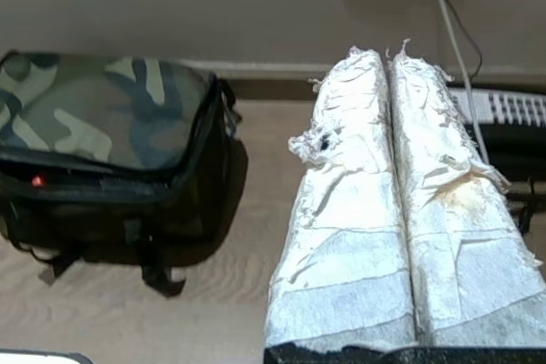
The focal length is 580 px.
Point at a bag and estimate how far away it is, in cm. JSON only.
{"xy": [92, 137], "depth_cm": 73.7}
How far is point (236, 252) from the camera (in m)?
0.826
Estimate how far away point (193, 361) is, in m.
0.723
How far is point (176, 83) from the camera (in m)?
0.793
